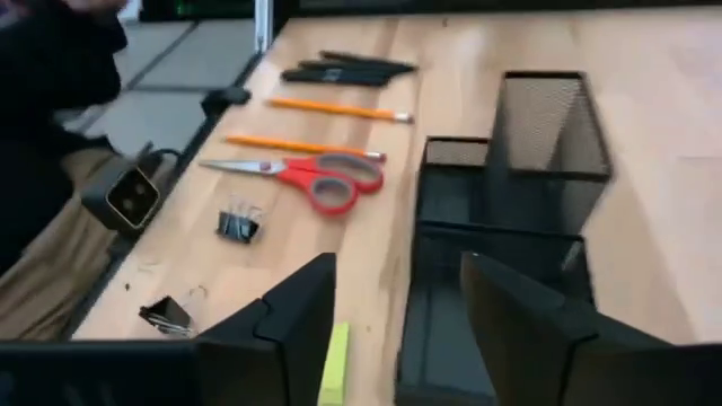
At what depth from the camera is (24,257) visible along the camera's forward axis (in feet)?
1.66

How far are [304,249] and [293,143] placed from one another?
5.19 inches

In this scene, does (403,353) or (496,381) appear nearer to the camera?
(496,381)

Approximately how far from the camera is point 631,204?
29.2cm

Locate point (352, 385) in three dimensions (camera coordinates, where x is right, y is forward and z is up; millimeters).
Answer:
(-7, 225, -112)

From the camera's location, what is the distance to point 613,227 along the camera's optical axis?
280 millimetres

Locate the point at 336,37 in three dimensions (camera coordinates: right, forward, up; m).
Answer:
(-0.040, 0.544, 0.252)

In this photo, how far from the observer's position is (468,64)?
0.46 m

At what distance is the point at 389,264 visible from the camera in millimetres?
279

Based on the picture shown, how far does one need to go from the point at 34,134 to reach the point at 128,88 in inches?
83.76

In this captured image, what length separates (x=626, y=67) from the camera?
418mm

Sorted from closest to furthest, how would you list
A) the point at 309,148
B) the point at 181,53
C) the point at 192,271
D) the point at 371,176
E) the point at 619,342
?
the point at 619,342 → the point at 192,271 → the point at 371,176 → the point at 309,148 → the point at 181,53

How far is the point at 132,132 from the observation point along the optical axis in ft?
6.59

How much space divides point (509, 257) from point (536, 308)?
193 mm

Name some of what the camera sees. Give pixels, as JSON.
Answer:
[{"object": "black mesh organizer", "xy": [509, 224]}]

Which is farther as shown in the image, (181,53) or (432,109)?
(181,53)

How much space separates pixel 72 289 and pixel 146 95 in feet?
6.89

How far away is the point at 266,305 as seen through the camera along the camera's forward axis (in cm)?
7.0
